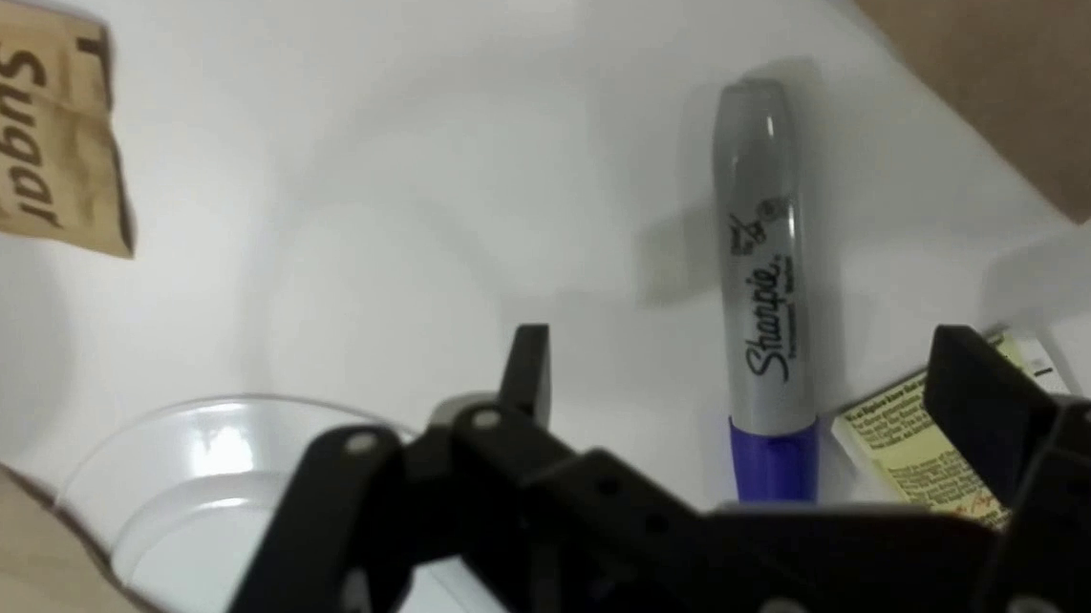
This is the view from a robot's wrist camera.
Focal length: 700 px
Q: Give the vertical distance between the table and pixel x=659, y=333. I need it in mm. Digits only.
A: 0
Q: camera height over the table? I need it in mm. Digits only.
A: 165
